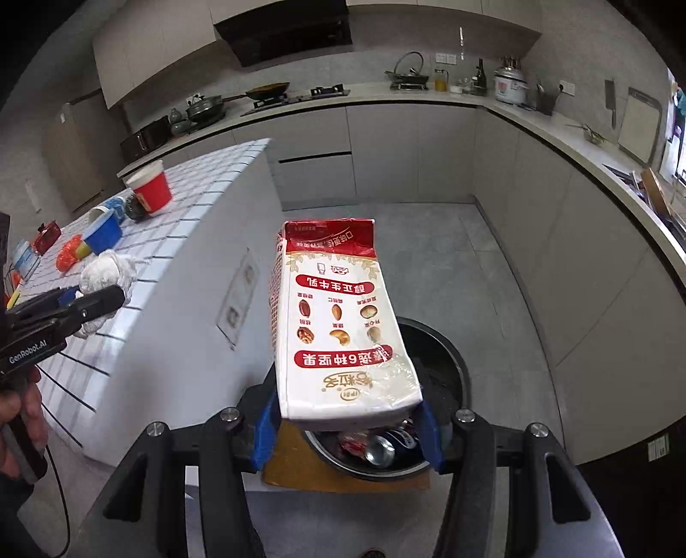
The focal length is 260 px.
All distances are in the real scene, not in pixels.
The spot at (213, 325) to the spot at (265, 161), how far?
Close to 0.388 m.
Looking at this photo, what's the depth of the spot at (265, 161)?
0.529 m, roughly.
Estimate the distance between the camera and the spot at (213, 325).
About 0.374 m from the camera.
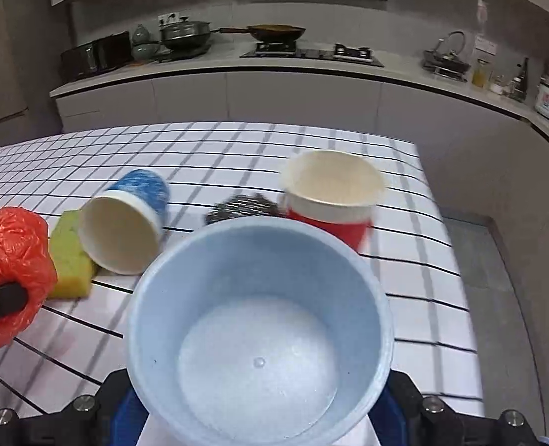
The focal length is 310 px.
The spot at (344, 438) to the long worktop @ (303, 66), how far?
Close to 1.501 m.
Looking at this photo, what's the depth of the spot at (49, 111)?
1.680 m, roughly.
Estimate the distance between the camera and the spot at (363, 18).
About 1.524 m from the camera.
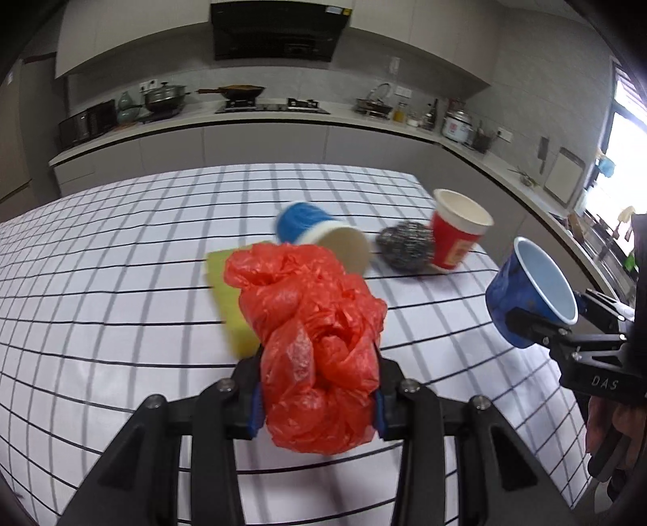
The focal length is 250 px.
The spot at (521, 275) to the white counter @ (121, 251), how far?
Close to 0.376 m.
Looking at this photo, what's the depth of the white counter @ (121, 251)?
0.227 m, roughly.
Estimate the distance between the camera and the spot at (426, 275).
About 0.257 m from the camera.
